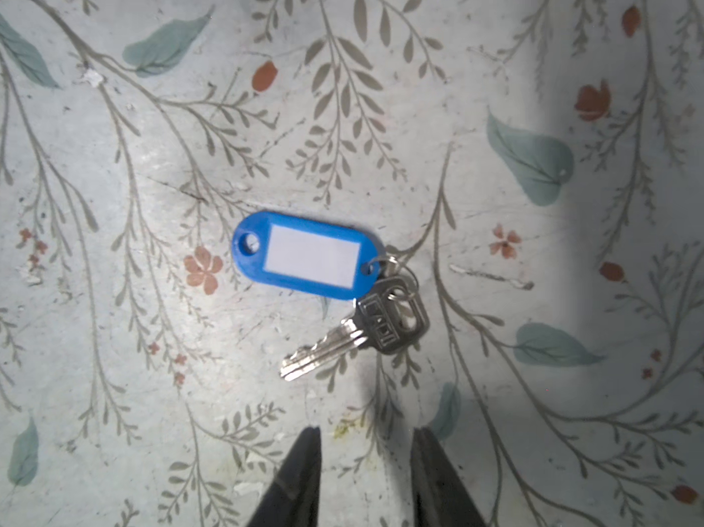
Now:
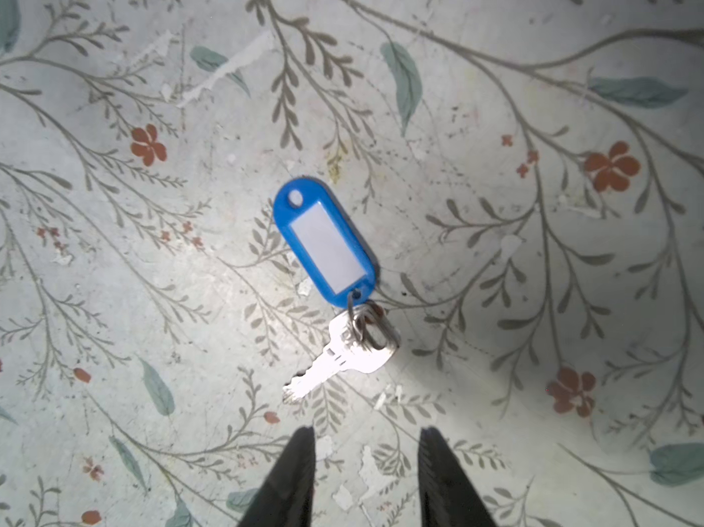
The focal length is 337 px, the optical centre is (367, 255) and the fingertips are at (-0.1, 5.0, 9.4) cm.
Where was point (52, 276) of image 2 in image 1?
[1, 278]
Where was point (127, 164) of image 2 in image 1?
[169, 265]
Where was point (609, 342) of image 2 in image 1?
out of view
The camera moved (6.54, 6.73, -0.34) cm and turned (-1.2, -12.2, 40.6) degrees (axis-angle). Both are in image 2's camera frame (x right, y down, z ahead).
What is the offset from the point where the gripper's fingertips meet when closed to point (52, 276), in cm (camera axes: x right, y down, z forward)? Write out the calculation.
Match in image 1: (1, 278)
Lens distortion: small
Corrected for the turn = (1, 278) rotated by (1.2, 12.2, -40.6) degrees = (206, 441)
Parallax in y = 441 - 276 = 165 px
Pixels from centre = 441 - 255 = 186 px
Depth = (focal length · move down - pixels from centre · move ahead) / parallax = (337 · 6.73 - 186 · (-0.34)) / 165 = (2268.01 - (-63.24)) / 165 = 2331.25 / 165 = 14.1 cm
Right of the camera = (x - centre x) · depth / focal length = (52 - 367) · 14.1 / 337 = -13.2 cm
Down from the camera = (y - centre y) · depth / focal length = (276 - 255) · 14.1 / 337 = 0.9 cm
From the fingertips = (right, down, depth) - fingertips = (-13.2, 0.9, 14.1) - (-0.1, 5.0, 9.4) = (-13.1, -4.1, 4.7) cm
Would the fingertips close on that exact spot? no
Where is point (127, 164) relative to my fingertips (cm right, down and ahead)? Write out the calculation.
Match in image 1: (169, 265)
Lens distortion: small
Corrected for the turn = (169, 265) rotated by (1.2, 12.2, -40.6) degrees = (297, 350)
Parallax in y = 350 - 164 = 186 px
Pixels from centre = 350 - 255 = 95 px
Depth = (focal length · move down - pixels from centre · move ahead) / parallax = (337 · 6.73 - 95 · (-0.34)) / 186 = (2268.01 - (-32.3)) / 186 = 2300.31 / 186 = 12.4 cm
Right of the camera ≈ -8.8 cm
Down from the camera ≈ -3.1 cm
From the fingertips = (right, down, depth) - fingertips = (-8.8, -3.1, 12.4) - (-0.1, 5.0, 9.4) = (-8.7, -8.1, 3.0) cm
Would the fingertips close on that exact spot? no
